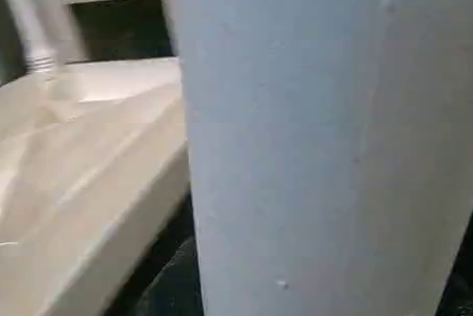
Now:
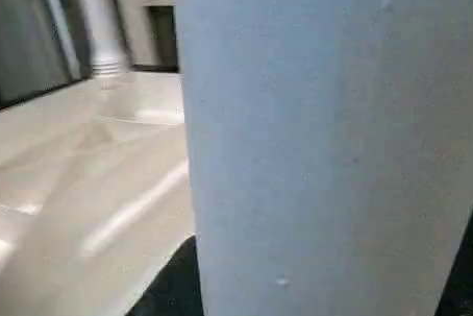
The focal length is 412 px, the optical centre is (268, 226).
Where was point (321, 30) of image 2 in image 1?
out of view
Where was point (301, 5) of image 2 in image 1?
out of view
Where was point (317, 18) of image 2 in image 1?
out of view
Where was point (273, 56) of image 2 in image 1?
out of view
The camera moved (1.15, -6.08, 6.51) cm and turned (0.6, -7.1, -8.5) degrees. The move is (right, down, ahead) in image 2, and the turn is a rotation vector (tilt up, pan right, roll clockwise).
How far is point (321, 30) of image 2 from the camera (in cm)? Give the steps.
Same point in image 1: out of view, so can't triangulate
Depth ≈ 4.2 cm
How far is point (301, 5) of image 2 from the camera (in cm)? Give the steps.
Same point in image 1: out of view, so can't triangulate
Depth ≈ 4.1 cm
